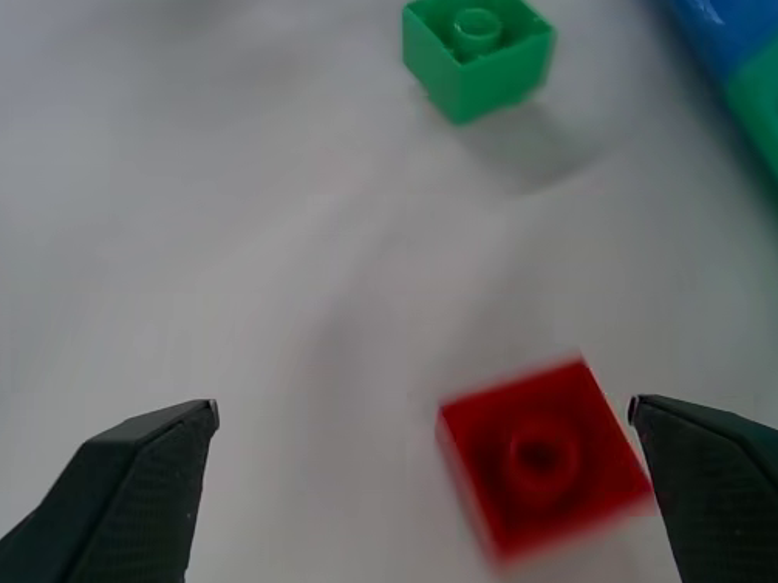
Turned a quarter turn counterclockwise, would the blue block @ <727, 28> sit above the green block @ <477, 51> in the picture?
Yes
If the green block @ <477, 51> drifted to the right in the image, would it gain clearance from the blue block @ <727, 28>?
No
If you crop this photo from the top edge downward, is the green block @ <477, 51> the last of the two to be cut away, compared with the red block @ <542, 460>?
No
